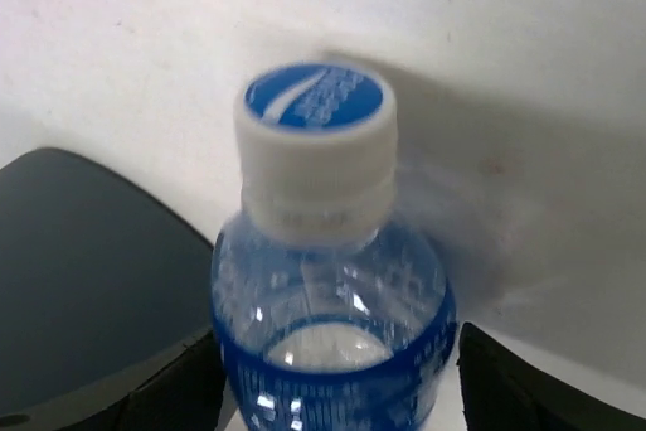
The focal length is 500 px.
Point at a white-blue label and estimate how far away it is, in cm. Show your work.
Location: (301, 96)
Edge pixels: (244, 97), (383, 97)
Apparent size = 383 - 244 = 139 px
True size ≈ 2.7 cm
Distance = focal length * true size / apparent size = 500 * 2.7 / 139 = 9.7 cm
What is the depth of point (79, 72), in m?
0.156
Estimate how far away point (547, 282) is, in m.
0.125
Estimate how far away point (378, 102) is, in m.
0.093
